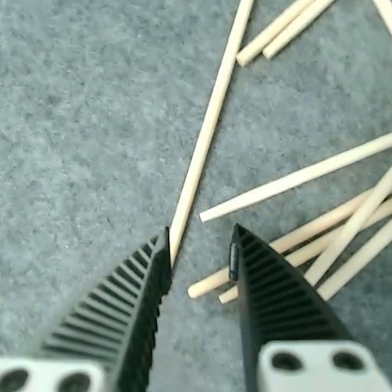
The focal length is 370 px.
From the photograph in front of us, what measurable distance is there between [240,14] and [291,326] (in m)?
0.139

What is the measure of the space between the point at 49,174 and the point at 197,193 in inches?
2.80

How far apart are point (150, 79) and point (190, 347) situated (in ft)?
0.401

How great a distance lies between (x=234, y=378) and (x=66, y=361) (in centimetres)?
9.9

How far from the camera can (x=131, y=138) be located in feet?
0.568

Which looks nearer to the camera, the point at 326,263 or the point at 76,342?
the point at 76,342

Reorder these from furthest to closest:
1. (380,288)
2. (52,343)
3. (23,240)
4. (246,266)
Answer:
(23,240), (380,288), (246,266), (52,343)

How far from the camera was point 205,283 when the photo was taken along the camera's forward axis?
6.17 inches

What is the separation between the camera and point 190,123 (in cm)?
17.0

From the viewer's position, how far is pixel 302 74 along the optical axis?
0.165 meters

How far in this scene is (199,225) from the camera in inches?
6.43

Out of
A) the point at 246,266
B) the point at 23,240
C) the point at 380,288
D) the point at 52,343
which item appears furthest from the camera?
the point at 23,240

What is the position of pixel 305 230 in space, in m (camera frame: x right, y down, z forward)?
(0.046, 0.014, 0.154)

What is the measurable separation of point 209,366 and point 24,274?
93 millimetres

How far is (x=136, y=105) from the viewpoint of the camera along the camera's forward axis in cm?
17.5

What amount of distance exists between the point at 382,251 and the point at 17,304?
6.35 inches

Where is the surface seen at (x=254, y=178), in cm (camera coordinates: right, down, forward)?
(2.6, -0.8, 16.2)

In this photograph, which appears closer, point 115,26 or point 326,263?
point 326,263

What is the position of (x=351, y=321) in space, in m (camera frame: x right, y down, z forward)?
(0.063, 0.051, 0.148)

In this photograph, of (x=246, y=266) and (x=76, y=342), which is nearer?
(x=76, y=342)

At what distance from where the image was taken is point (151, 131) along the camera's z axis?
17.2 centimetres

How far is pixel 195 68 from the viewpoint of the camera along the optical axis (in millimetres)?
173

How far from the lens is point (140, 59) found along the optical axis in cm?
17.8
